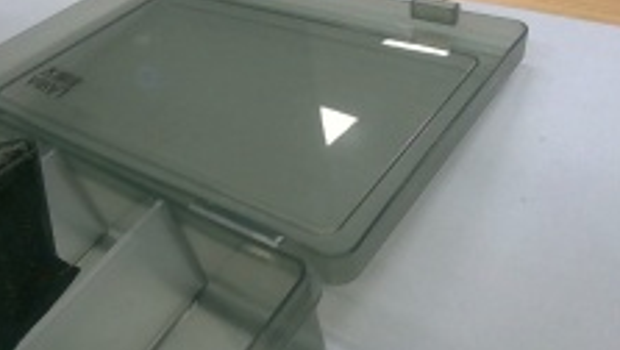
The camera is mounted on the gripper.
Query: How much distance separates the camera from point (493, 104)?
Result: Approx. 22.9 centimeters
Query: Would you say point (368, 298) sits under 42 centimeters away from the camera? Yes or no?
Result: Yes
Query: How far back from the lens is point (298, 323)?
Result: Approx. 14.1 centimeters
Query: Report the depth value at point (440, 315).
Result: Approx. 17.4 centimeters
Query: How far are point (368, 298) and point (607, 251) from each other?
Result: Approx. 7.2 centimeters
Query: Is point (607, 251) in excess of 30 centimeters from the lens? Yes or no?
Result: No
